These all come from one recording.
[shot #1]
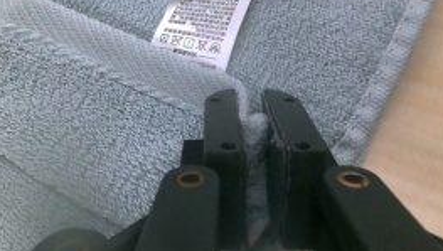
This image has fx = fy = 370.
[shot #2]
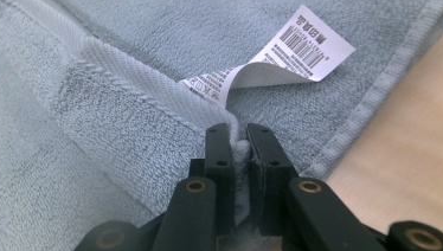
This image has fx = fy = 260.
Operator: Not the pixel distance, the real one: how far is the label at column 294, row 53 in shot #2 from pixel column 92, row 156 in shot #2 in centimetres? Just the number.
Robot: 10.5
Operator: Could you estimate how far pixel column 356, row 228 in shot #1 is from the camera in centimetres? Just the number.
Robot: 5.8
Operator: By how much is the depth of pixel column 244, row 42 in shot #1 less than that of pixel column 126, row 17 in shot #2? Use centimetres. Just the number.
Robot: 6.4
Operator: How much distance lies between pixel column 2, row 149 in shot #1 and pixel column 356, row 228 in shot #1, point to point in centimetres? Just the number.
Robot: 10.6
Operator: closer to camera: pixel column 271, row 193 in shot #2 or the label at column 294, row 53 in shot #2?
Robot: pixel column 271, row 193 in shot #2
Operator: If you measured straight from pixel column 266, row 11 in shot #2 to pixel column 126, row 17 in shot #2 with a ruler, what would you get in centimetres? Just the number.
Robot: 9.9
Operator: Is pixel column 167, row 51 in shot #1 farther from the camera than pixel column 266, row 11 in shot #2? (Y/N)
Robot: N
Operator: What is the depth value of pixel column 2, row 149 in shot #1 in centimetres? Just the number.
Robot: 11.4
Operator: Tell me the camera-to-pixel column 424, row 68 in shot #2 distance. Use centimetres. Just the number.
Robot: 11.2
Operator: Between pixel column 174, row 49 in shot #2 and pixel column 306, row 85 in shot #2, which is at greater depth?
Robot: pixel column 174, row 49 in shot #2
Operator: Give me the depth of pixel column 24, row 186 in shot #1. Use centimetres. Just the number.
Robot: 10.7
